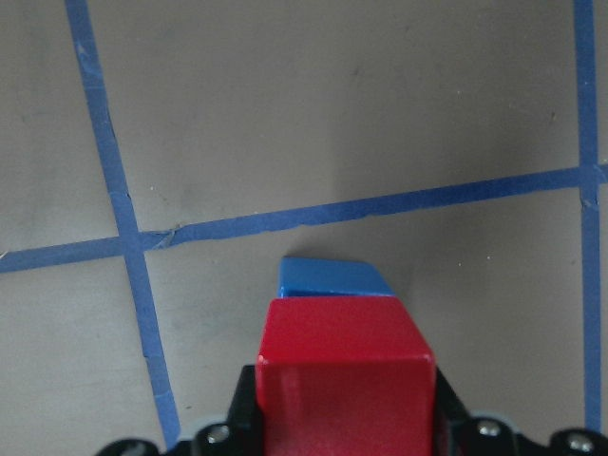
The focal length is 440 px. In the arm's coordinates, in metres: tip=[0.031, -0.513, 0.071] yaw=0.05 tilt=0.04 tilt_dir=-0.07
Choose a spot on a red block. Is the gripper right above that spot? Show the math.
Red block: pixel (345, 368)
Spot straight below the gripper: (338, 387)
Gap right in the image ≈ -0.001 m
Gap up in the image ≈ 0.022 m
Image right, in the arm's axes = (cos(yaw), sin(yaw)) = (cos(0.05), sin(0.05)) = (0.999, 0.050)
Image up, in the arm's axes = (-sin(yaw), cos(yaw)) = (-0.050, 0.999)
Move = gap right × image right + gap up × image up = -0.001 × (0.999, 0.050) + 0.022 × (-0.050, 0.999) = (-0.002, 0.022) m
Goal = tip + move = (0.031, -0.513) + (-0.002, 0.022) = (0.029, -0.491) m
Length of the move = √((-0.002)² + 0.022²) = 0.022 m
Lined up (within 0.02 m)? 0.022 ≥ 0.02, so no
